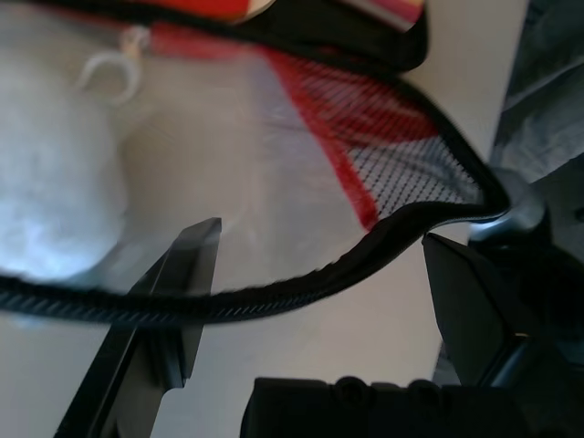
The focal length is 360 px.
Measure the straight-line distance from point (153,159) to point (207,185).
A. 4.9 cm
B. 1.3 cm
C. 3.1 cm
D. 2.0 cm
-> C
What's the distance from my viewpoint to point (189,122)?
A. 10.4 cm
B. 20.0 cm
-> B
How far off is point (305,17) from point (242,110)?
A. 1.7 cm
B. 3.6 cm
C. 0.8 cm
D. 7.4 cm
-> D
How far away from the viewer does point (207,185) sit?
A. 81.0 cm
B. 20.2 cm
C. 162.3 cm
D. 40.4 cm
-> B
